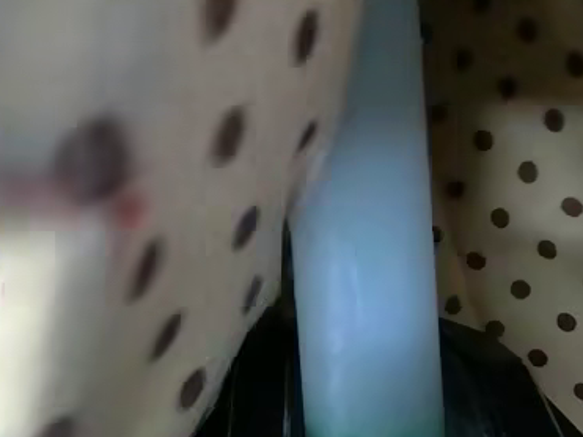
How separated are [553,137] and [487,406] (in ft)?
0.181

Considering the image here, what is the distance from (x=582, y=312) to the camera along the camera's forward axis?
10.6 centimetres

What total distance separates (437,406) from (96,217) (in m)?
0.042

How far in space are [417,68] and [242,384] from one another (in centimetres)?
4.0

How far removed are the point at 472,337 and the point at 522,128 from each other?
4.4 centimetres

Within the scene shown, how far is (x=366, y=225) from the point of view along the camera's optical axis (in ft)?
0.226

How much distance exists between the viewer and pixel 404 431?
0.068 m

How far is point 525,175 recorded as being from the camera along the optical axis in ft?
0.354

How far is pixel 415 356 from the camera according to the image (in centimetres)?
6.9

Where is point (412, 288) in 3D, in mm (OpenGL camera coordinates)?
(14, -8, -69)

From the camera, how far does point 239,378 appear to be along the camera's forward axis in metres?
0.070

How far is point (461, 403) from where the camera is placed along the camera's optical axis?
69 millimetres

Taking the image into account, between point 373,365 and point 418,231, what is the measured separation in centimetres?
1.6

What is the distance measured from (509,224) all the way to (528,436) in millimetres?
54

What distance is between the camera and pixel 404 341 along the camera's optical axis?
6.9 centimetres

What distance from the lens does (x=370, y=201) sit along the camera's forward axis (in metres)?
0.069

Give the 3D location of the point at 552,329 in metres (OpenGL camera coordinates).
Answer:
(0.046, -0.020, -0.107)

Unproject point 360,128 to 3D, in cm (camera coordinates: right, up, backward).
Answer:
(0.7, 1.0, -6.8)
